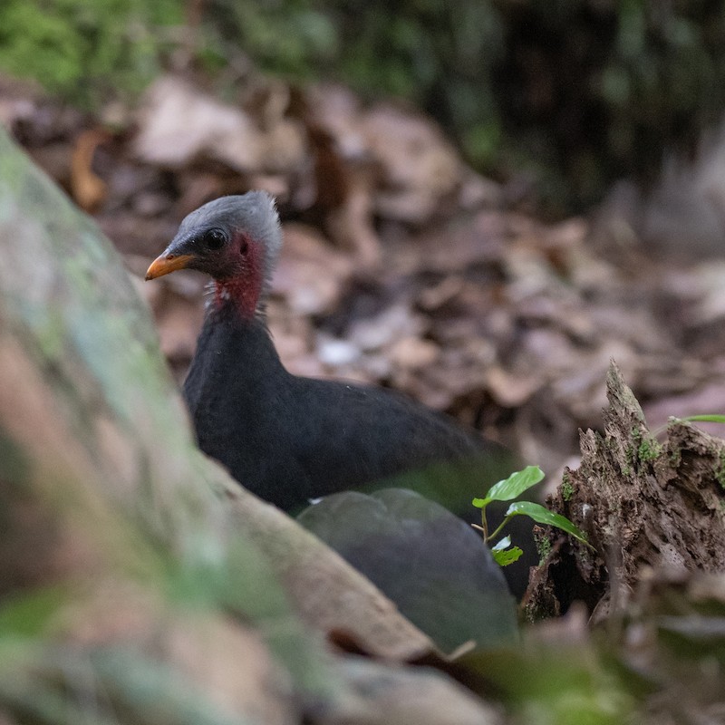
> Please determine how far apart the small plant sprout seen at (517, 510) and the dark bird seen at (339, 442) are.
My estimate is 18.7 centimeters.
> What is the true 3D distance from point (566, 585) to the green leaf seen at (546, 517)?
Approximately 4.5 centimeters.
> What's the range from the camera to the small plant sprout seen at (517, 510)?
Roughly 76.7 centimeters.
